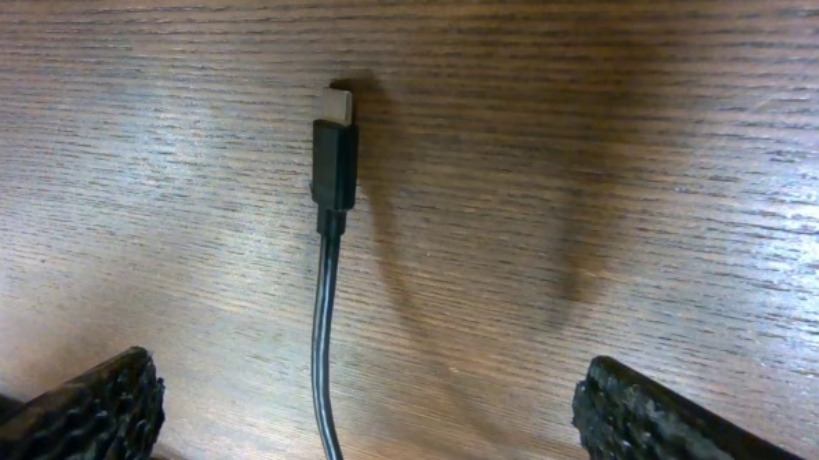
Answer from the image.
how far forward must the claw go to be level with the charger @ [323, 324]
Something like 18 mm.
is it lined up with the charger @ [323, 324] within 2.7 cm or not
Yes.
